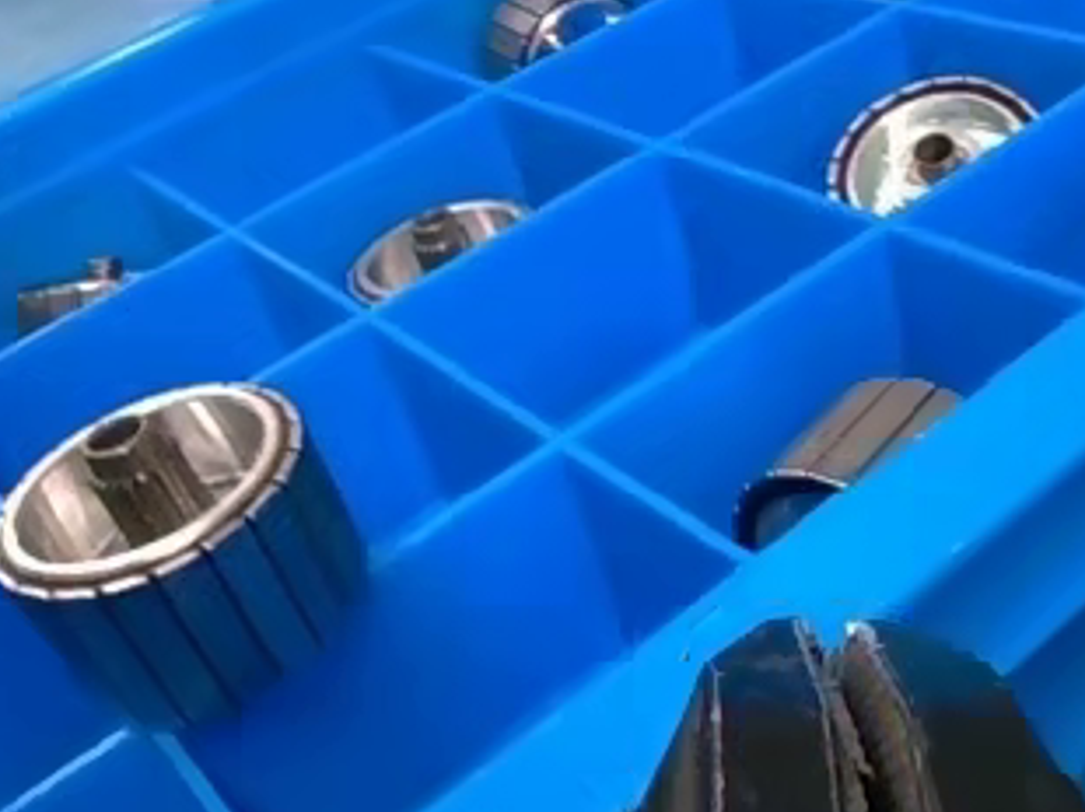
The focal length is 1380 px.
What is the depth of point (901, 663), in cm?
8.5
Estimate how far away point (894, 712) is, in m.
0.08
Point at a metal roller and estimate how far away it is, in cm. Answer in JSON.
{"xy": [180, 547], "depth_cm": 13.6}
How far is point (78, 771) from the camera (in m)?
0.14
